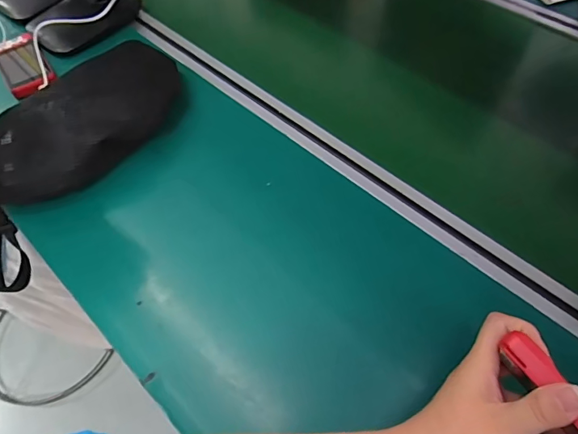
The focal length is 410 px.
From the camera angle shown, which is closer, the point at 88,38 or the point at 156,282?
the point at 156,282

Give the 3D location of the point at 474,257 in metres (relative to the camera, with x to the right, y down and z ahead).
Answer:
(0.195, 0.041, 0.428)

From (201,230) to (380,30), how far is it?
74.5 centimetres

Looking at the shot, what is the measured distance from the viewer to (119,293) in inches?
17.19

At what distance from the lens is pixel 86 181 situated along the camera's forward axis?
1.606 feet

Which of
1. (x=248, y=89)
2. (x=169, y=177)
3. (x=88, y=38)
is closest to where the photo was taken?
(x=169, y=177)

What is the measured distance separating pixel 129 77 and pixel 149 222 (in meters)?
0.185

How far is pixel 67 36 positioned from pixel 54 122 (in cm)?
27.8

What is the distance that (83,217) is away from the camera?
47.7 cm

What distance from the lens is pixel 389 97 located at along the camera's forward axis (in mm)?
997

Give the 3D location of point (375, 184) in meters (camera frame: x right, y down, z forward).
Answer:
(0.103, -0.040, 0.485)

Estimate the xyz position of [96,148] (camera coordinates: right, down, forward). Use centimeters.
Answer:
(-22.2, -8.2, 48.9)

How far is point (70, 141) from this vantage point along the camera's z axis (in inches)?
18.59

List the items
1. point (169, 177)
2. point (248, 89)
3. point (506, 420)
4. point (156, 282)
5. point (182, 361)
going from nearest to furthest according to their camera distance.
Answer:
point (506, 420), point (182, 361), point (156, 282), point (169, 177), point (248, 89)

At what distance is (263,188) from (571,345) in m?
0.356

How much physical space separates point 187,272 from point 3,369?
1.029 meters

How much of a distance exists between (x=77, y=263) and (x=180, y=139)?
189mm

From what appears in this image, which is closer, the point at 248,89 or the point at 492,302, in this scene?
the point at 492,302

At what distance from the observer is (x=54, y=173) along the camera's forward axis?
0.473m

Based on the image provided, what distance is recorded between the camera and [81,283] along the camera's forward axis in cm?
43.8

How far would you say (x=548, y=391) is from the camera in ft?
0.822

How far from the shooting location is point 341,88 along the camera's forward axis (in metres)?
1.129

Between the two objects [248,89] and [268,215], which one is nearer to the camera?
[268,215]
